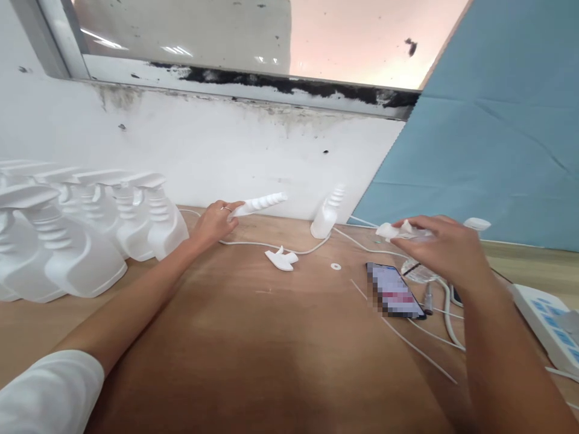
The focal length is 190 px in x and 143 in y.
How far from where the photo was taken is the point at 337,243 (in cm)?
58.8

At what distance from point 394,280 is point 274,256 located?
0.28m

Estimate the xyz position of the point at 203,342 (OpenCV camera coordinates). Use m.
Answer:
(-0.133, 0.255, 0.280)

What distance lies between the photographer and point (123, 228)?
1.134 feet

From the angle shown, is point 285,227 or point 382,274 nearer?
point 382,274

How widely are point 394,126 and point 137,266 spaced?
0.75 meters

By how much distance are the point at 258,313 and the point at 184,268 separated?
170mm

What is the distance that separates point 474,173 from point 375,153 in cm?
26.6

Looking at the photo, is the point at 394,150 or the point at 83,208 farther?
the point at 394,150

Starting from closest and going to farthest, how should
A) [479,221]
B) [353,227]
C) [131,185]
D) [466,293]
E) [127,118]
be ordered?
[466,293]
[131,185]
[479,221]
[127,118]
[353,227]

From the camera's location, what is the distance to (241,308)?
34.4 cm

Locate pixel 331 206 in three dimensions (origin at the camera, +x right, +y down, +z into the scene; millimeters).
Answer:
(112, -38, 538)

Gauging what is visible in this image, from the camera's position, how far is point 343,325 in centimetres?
35.2

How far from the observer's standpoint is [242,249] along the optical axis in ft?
1.61

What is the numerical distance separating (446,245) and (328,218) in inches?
12.13

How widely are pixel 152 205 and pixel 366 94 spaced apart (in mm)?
591

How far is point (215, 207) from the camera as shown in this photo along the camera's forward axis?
39.1 centimetres

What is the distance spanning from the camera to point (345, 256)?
1.745 feet

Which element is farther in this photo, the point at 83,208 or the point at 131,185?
the point at 83,208

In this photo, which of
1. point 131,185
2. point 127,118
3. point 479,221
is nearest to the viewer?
point 131,185

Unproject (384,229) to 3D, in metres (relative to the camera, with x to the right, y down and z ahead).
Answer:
(0.155, 0.028, 0.334)

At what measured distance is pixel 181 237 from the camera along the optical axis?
1.325ft

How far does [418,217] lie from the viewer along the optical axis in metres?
0.29
